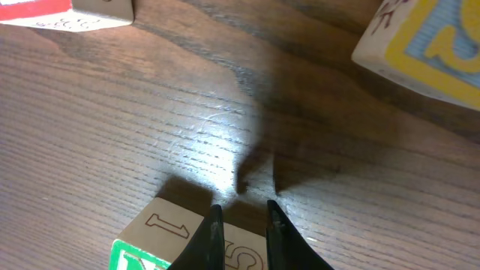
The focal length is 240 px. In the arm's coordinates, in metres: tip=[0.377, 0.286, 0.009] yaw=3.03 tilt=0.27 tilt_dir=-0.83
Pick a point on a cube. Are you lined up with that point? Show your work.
Cube: at (67, 15)
Where the gripper would land: (245, 201)
Gap right in the image ≈ -0.049 m
Gap up in the image ≈ 0.073 m
Image right, in the arm's axes = (cos(yaw), sin(yaw)) = (cos(3.03), sin(3.03)) = (-0.994, 0.111)
Image up, in the arm's axes = (-sin(yaw), cos(yaw)) = (-0.111, -0.994)
Move = gap right × image right + gap up × image up = -0.049 × (-0.994, 0.111) + 0.073 × (-0.111, -0.994) = (0.041, -0.078) m
Goal = tip + move = (0.377, 0.286) + (0.041, -0.078) = (0.418, 0.208) m
Distance to move = √(0.041² + (-0.078)²) = 0.088 m
Lined up (within 0.02 m)? 0.088 ≥ 0.02, so no
